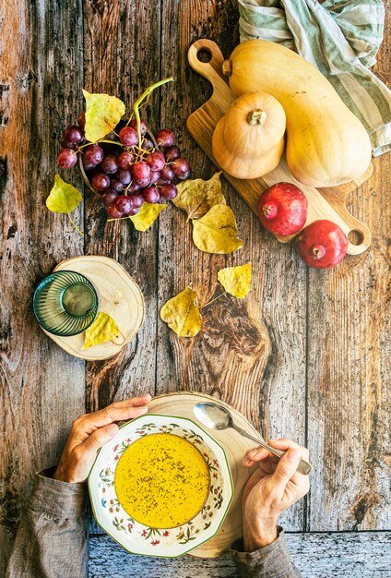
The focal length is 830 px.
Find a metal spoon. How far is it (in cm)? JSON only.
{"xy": [227, 421], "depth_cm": 123.3}
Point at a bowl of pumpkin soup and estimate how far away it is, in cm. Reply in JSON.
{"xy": [160, 486], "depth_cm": 123.9}
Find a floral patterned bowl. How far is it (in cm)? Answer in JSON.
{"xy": [160, 535], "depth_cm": 122.8}
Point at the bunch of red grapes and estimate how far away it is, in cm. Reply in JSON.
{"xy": [126, 165], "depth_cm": 118.5}
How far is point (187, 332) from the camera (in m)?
1.288
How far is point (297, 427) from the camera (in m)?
1.307
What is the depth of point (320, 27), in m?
1.244
